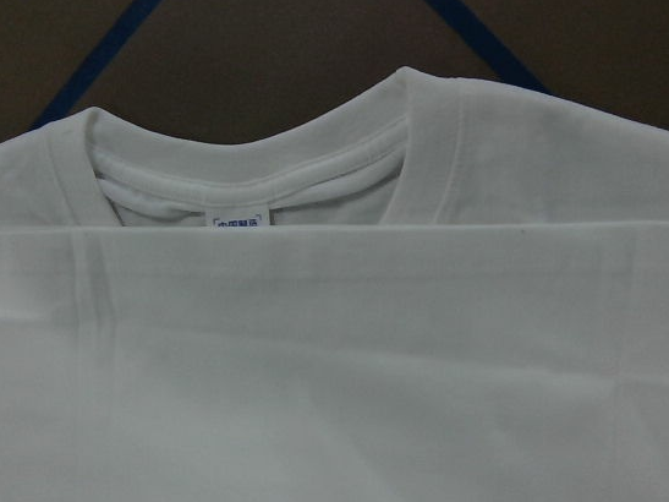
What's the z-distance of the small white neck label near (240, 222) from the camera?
The camera is 255 mm from the small white neck label near (240, 222).

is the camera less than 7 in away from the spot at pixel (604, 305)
no

